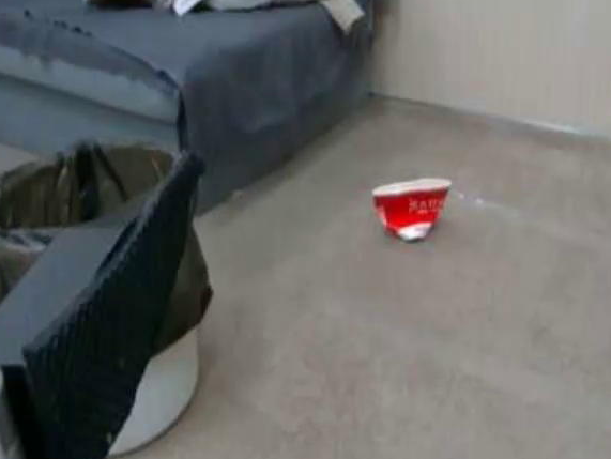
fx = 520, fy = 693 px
which nearer the spot at (291, 132) or the spot at (610, 246) = spot at (610, 246)
the spot at (499, 40) camera range (meters) = 1.39
the spot at (330, 31) range from camera (meters) = 1.35
farther from camera (the spot at (31, 115) vs the spot at (485, 318)) = spot at (31, 115)
the spot at (443, 173) z-depth (meters) = 1.23
